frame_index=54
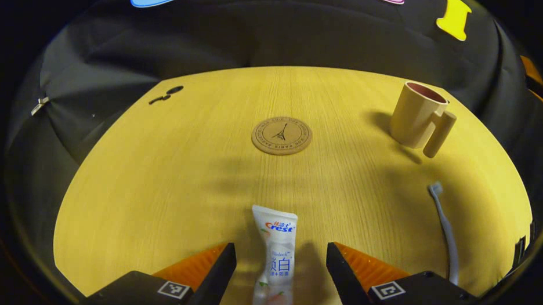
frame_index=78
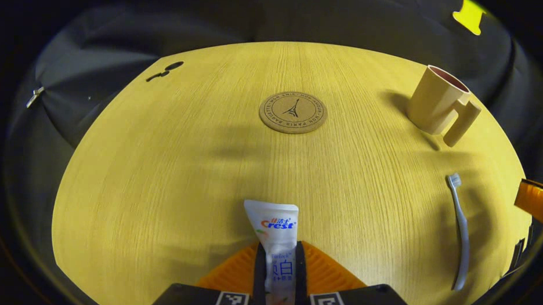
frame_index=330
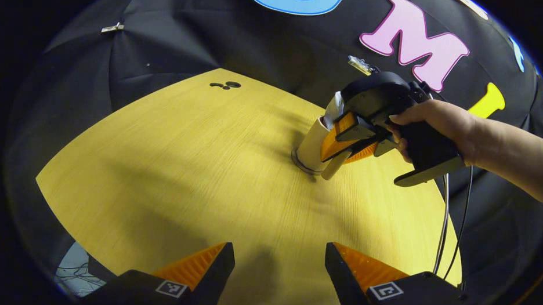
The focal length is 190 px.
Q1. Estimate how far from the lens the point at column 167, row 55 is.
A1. 51.9cm

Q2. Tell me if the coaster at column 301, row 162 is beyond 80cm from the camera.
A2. no

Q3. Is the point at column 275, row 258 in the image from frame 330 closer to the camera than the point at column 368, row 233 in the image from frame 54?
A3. no

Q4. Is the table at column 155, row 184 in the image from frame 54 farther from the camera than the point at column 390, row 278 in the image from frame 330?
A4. yes

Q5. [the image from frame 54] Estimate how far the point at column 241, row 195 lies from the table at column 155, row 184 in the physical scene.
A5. 12.9cm

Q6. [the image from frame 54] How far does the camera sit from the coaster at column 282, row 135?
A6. 27.7cm

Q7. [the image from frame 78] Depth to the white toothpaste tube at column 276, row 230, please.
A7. 11.8cm

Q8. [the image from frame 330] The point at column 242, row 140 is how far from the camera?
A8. 38.9cm

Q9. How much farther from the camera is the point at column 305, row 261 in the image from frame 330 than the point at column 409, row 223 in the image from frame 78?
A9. 8.1cm

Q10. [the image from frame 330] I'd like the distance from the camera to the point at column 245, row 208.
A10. 26.7cm

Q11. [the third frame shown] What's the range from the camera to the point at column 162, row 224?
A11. 19.9cm

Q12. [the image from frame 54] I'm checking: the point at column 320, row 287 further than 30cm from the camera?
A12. no

